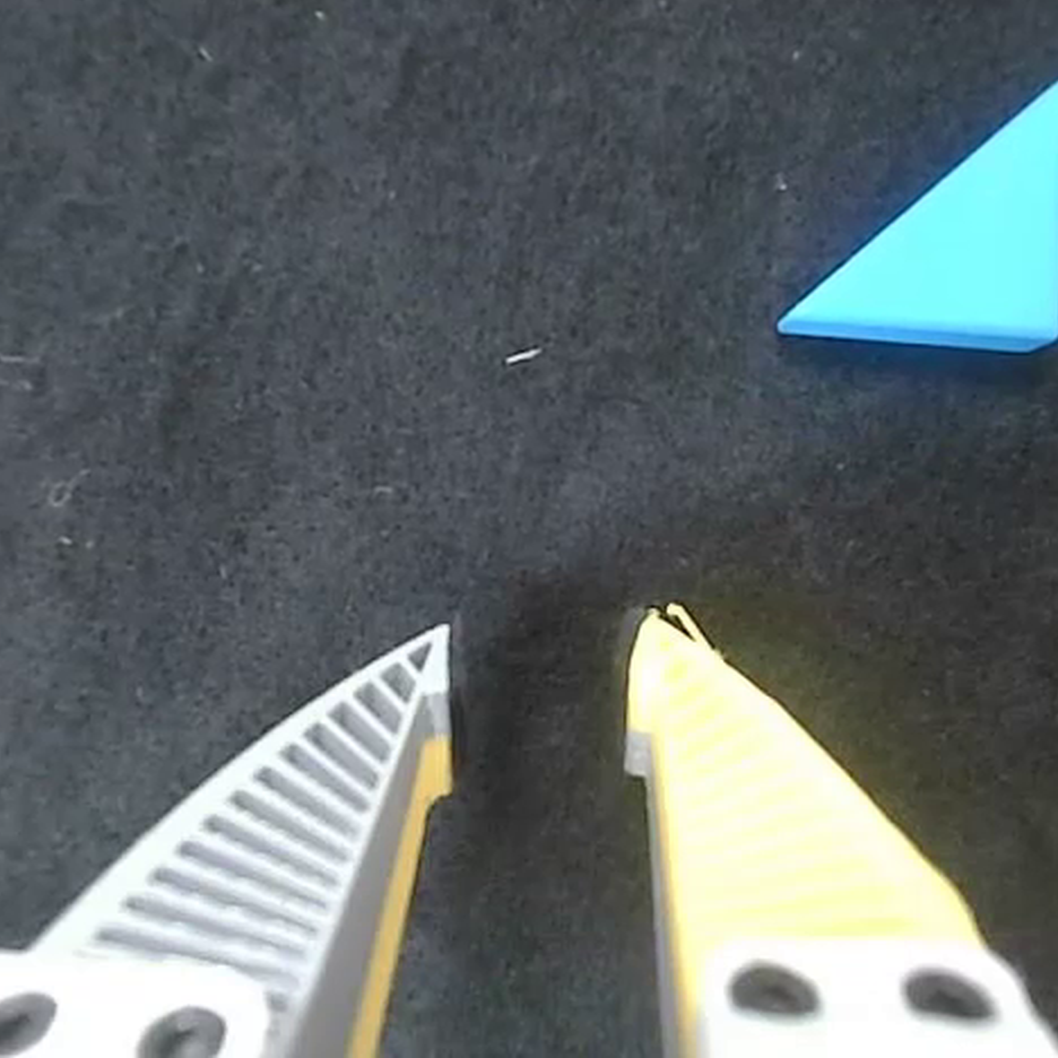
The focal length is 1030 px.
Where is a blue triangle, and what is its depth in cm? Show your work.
Location: (957, 254)
Opposite edges: (919, 199), (1045, 346)
Size in pixels = √((1045 − 919)² + (346 − 199)²) = 194 px
Physical size ≈ 2.4 cm
Depth = focal length × physical size / size in pixels = 1030 × 2.4 / 194 = 12.7 cm
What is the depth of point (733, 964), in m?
0.071
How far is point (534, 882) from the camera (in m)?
0.135
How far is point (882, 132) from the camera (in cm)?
13.5
